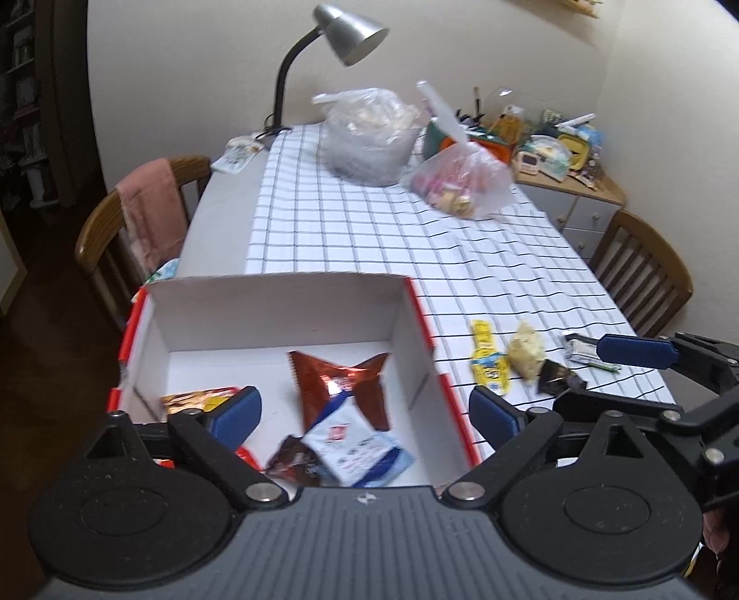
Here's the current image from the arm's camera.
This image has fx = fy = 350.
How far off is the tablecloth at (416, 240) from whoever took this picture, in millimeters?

599 mm.

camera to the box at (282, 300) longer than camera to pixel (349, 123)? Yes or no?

No.

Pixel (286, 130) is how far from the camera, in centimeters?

83.0 cm.

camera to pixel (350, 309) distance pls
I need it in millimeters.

377 mm.

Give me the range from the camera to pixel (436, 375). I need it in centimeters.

28.7 cm.

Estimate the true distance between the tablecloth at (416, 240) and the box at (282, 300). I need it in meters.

0.324 m.

